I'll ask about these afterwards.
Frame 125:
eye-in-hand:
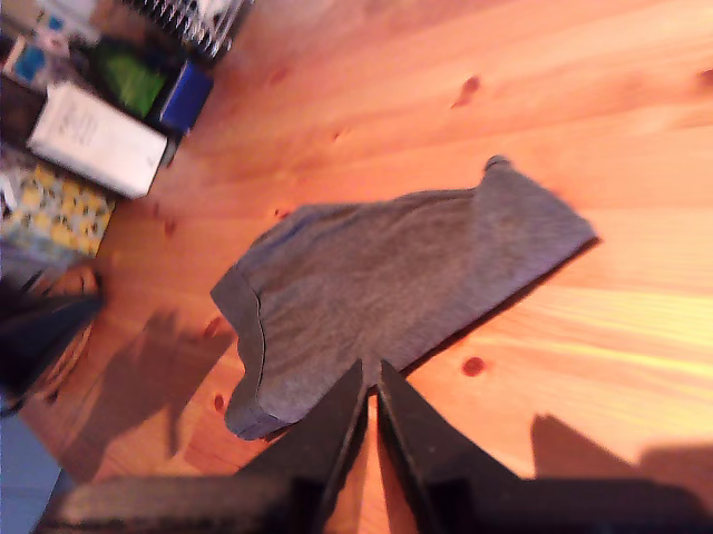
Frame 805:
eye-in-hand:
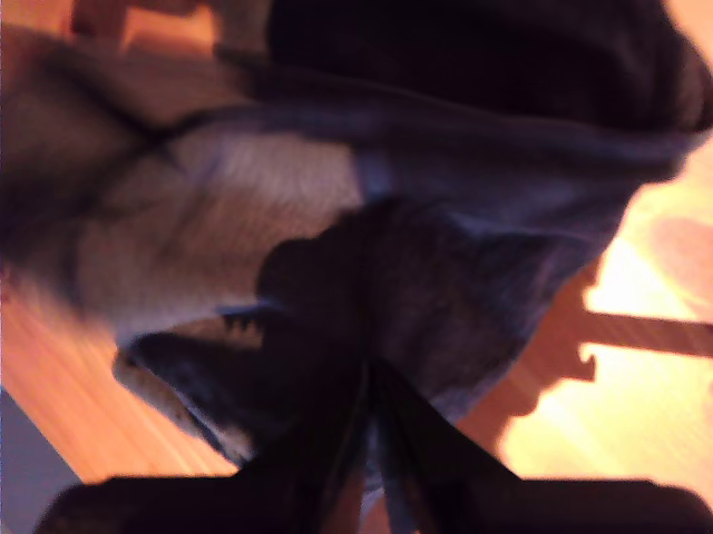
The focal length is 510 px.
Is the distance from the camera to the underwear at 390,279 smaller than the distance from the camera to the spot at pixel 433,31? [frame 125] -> Yes
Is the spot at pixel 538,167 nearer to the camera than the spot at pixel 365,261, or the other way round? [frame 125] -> spot at pixel 538,167
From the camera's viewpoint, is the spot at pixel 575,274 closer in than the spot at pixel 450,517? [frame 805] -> No
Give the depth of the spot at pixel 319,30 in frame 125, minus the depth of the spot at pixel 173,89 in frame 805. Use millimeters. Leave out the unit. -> 432
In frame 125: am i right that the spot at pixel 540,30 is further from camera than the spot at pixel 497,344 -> Yes
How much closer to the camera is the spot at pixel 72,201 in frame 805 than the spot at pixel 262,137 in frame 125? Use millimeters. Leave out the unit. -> 399
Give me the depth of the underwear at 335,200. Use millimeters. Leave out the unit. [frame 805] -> 169
